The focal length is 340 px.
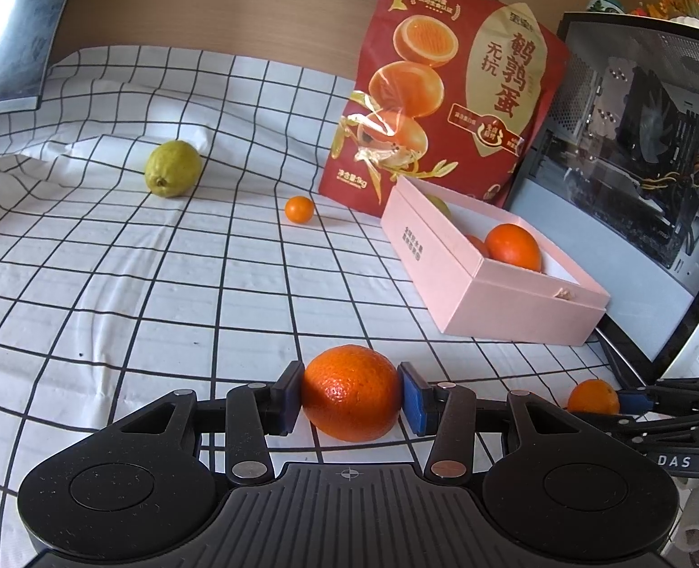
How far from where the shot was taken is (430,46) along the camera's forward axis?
0.319 meters

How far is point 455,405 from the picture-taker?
0.086 m

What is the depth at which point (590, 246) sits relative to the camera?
331 millimetres

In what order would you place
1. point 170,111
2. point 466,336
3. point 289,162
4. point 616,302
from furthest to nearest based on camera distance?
1. point 289,162
2. point 170,111
3. point 616,302
4. point 466,336

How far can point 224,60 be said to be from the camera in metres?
0.353

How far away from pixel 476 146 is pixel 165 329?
0.385 meters

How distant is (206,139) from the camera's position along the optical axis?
340mm

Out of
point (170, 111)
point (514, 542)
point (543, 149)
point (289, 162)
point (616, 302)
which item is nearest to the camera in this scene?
point (514, 542)

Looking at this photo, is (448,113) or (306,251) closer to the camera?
(306,251)

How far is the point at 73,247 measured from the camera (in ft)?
0.632

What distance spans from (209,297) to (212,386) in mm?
71

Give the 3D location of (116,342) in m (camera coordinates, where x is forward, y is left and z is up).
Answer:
(0.147, 0.124, -0.030)

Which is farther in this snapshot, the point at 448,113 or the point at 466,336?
the point at 448,113

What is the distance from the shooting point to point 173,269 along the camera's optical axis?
21.4 cm

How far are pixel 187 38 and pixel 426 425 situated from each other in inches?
19.49

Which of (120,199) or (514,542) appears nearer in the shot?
(514,542)

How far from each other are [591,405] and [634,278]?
193 mm

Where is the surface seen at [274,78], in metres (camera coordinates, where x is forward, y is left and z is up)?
(0.382, 0.099, 0.274)

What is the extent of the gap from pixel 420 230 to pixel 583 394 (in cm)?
19.8

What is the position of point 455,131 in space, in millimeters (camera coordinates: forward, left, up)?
(364, -128, 184)

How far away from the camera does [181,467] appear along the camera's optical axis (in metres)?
0.056

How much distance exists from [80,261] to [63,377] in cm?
10.8

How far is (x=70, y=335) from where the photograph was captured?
0.136m
